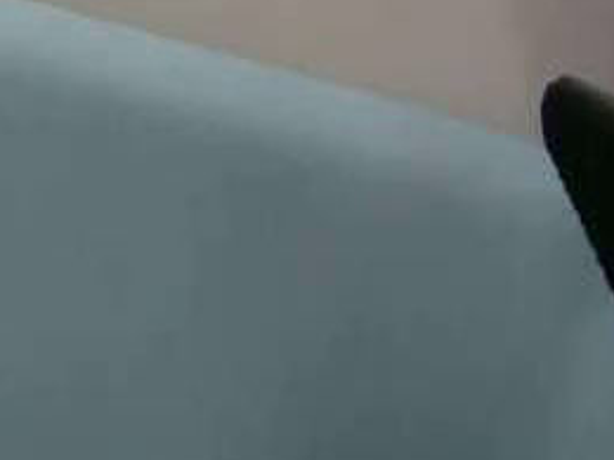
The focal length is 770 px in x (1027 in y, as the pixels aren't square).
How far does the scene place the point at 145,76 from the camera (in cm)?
29.5

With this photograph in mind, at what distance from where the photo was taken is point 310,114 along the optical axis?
1.113 ft

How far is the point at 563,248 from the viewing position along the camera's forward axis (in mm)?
382

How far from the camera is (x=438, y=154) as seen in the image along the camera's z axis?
36.3 centimetres

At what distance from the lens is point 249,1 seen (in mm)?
732
